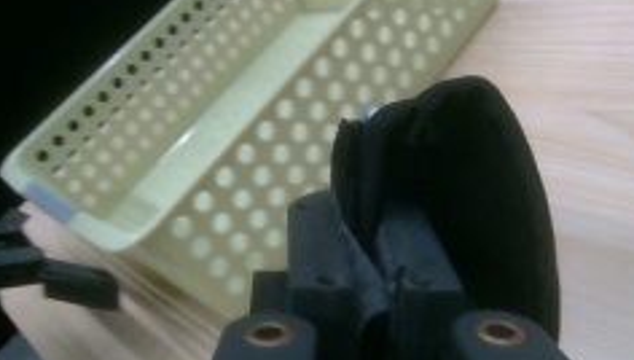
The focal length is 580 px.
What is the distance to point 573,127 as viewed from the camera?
0.28m

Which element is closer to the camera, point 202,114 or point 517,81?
point 517,81

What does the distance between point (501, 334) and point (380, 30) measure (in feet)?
0.84

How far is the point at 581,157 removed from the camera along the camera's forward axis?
26.6 cm

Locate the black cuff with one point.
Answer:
[458,192]

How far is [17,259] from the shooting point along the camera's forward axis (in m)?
0.28

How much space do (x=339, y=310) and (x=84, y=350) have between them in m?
0.31

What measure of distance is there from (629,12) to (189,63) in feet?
0.98

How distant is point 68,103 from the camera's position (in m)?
0.40

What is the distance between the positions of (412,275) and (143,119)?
15.48 inches

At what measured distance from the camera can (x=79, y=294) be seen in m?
0.29

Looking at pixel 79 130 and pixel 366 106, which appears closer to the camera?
pixel 366 106

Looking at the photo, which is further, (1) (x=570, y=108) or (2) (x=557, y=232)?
(1) (x=570, y=108)

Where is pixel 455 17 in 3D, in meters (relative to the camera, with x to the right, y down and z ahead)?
(0.082, -0.096, 0.352)

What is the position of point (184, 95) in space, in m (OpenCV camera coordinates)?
(-0.105, -0.066, 0.456)

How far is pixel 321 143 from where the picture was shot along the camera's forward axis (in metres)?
0.30

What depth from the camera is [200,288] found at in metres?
0.27

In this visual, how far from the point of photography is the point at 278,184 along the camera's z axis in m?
0.28
